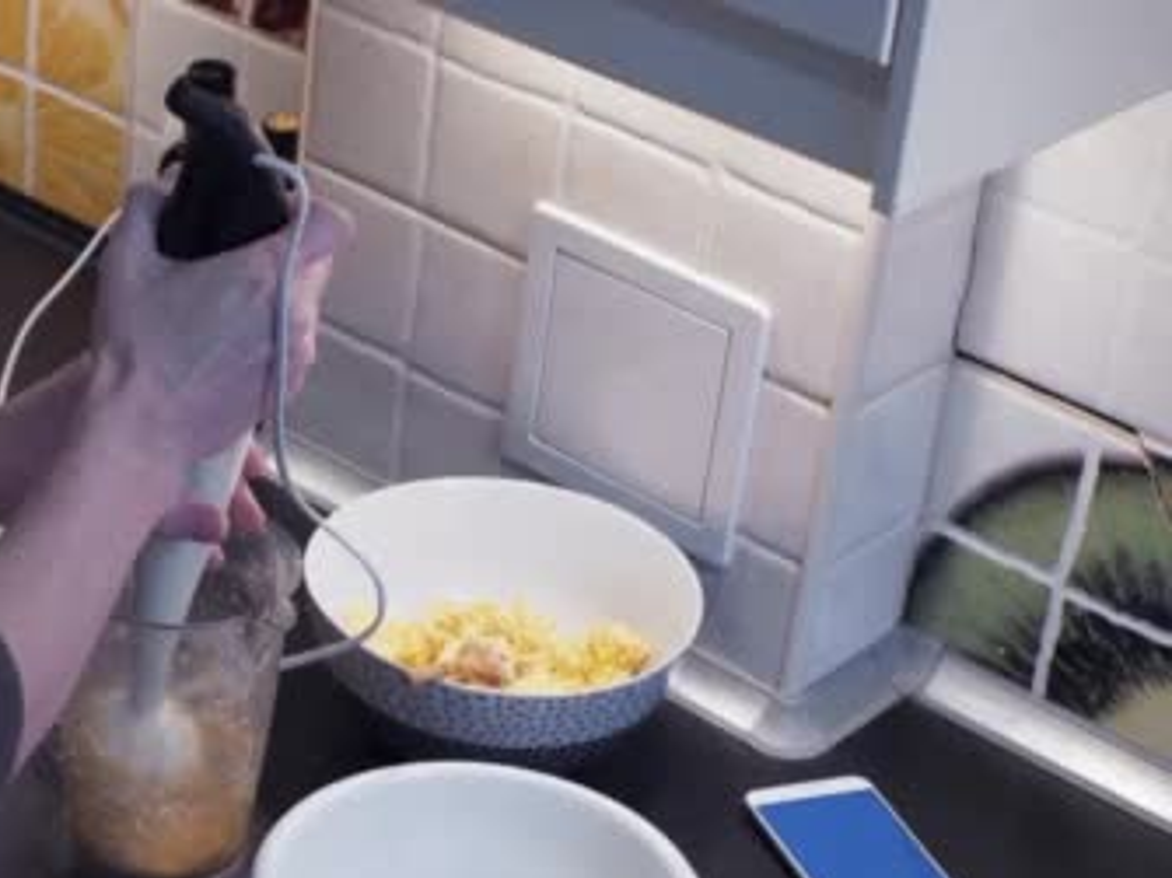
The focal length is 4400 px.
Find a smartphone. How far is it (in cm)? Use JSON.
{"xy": [869, 876], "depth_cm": 229.5}
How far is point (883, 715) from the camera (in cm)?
243.7
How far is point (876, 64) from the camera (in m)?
1.881
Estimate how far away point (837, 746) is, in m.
2.409
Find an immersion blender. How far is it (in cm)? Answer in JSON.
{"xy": [187, 236], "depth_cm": 197.2}
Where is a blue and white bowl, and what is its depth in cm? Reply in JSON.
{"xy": [505, 568], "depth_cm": 247.7}
